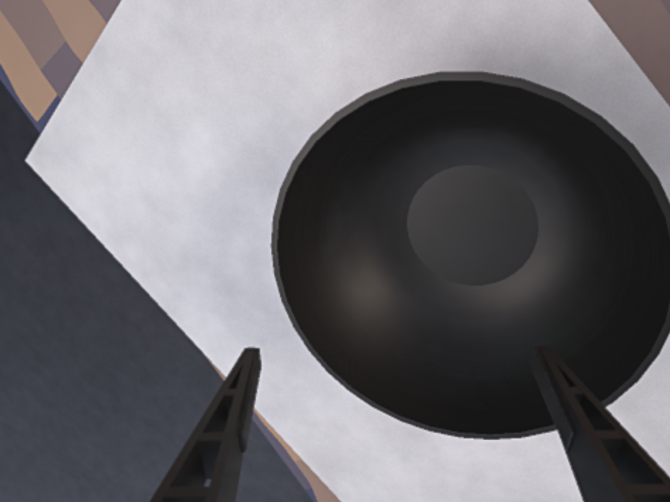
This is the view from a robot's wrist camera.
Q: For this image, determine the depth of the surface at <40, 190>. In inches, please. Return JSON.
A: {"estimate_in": 58.3}
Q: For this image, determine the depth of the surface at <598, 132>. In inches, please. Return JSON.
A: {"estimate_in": 7.4}
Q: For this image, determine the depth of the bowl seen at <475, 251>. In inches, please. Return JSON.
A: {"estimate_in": 10.6}
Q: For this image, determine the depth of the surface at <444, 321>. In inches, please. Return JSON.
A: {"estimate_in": 11.1}
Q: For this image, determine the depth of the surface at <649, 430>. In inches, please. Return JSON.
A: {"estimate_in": 11.0}
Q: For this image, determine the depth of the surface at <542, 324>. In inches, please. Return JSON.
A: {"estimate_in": 10.2}
